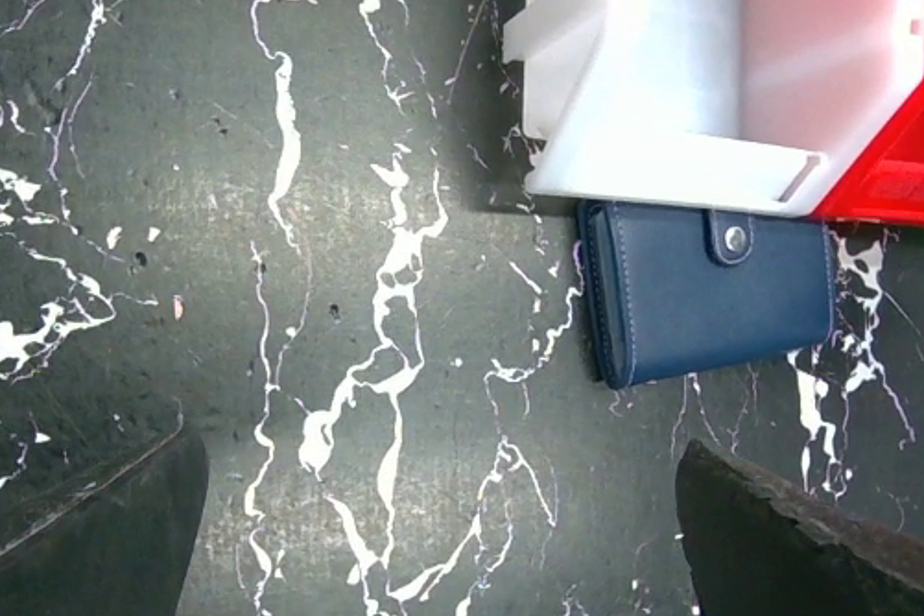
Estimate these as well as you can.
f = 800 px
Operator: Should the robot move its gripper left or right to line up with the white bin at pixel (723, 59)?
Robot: right
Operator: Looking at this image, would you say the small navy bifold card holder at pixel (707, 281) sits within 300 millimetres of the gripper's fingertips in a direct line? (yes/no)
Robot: yes
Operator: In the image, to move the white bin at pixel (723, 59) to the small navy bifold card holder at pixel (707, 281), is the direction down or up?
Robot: down
